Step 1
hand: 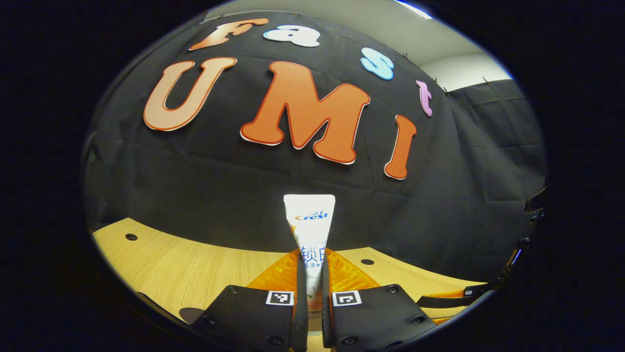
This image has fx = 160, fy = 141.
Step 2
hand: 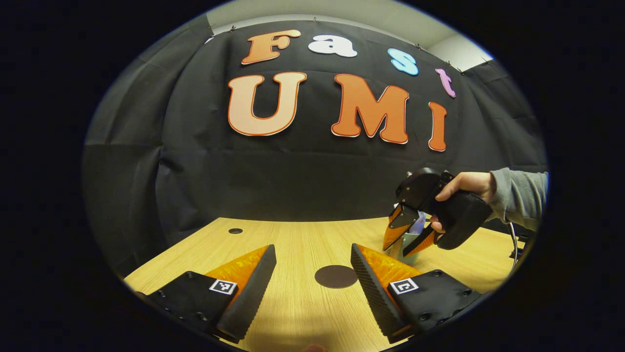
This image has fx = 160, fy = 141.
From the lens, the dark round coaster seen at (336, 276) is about 301 mm away.
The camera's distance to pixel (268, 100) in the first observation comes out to 388 mm.
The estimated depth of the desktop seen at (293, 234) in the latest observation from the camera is 539 mm.
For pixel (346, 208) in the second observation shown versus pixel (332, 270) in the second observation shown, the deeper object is pixel (346, 208) in the second observation shown.
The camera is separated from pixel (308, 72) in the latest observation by 510 mm.
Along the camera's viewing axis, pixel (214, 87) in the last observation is 469 mm out.
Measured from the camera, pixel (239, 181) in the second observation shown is 591 mm away.
